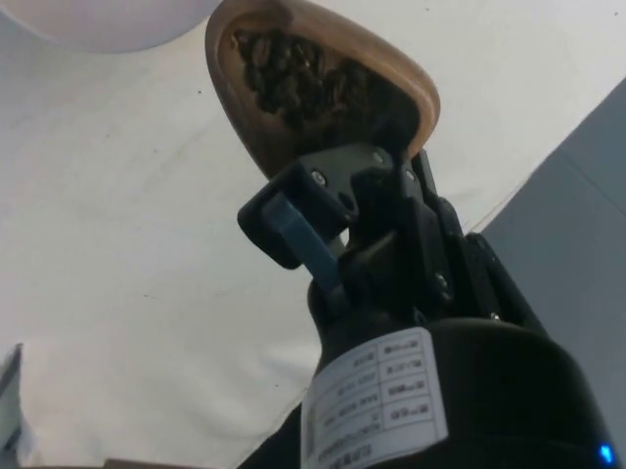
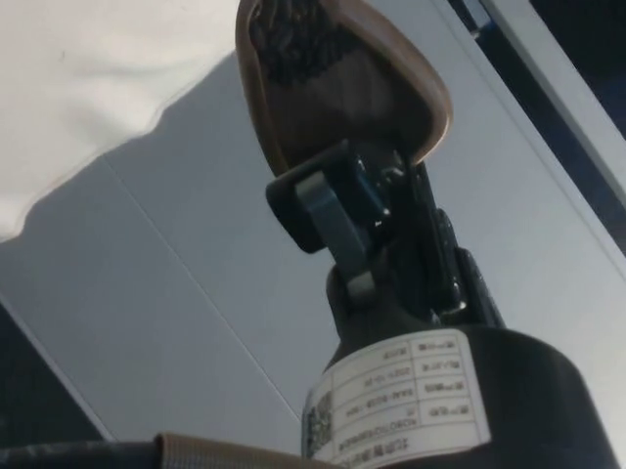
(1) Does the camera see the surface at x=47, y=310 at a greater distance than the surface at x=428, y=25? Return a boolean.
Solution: True
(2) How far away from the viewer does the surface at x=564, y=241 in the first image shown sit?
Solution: The depth is 48.4 inches.
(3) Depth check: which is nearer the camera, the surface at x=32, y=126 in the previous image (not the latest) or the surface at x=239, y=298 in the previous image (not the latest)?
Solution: the surface at x=32, y=126 in the previous image (not the latest)
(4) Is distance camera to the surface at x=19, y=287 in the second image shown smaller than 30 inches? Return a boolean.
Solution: False
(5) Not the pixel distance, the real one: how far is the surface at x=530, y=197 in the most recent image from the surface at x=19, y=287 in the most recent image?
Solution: My estimate is 48.4 inches.
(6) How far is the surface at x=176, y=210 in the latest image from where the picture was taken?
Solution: The depth is 55.3 inches.
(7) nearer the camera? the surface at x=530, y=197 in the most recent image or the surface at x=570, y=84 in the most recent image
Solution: The surface at x=530, y=197 in the most recent image is closer to the camera.
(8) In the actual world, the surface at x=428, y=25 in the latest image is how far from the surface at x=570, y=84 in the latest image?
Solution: Roughly 18.9 inches in a straight line.
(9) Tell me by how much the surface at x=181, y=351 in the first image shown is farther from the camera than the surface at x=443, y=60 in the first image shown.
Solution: Approximately 5.6 inches.
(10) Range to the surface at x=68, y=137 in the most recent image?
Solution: I'd estimate 24.2 inches.
